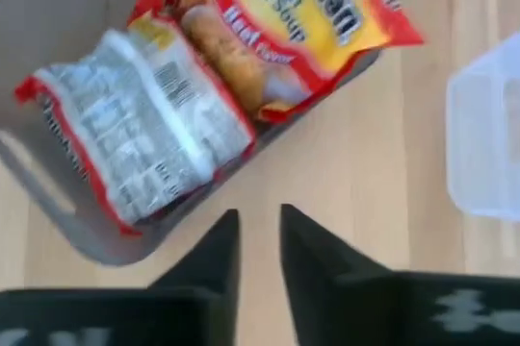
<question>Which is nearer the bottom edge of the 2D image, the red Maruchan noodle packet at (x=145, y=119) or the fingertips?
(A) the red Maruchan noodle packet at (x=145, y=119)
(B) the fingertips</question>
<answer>B</answer>
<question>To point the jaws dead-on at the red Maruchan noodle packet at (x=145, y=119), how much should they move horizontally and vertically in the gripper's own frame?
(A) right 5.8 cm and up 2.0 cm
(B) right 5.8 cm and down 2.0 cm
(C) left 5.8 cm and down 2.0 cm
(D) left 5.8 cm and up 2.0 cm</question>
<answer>D</answer>
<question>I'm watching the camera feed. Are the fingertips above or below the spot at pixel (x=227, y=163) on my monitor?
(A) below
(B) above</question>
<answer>A</answer>
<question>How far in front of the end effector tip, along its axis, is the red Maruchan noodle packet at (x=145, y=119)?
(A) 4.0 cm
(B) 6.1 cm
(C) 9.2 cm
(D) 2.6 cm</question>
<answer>C</answer>
